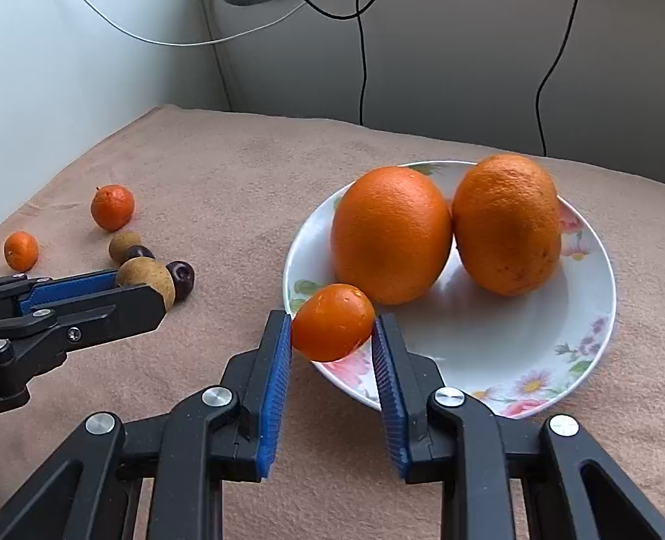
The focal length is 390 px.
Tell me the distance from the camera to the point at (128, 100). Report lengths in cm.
43.7
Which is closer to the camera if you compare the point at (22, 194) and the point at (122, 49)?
point at (22, 194)
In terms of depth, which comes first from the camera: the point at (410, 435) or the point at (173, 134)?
point at (410, 435)
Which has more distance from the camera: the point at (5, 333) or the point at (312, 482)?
point at (312, 482)
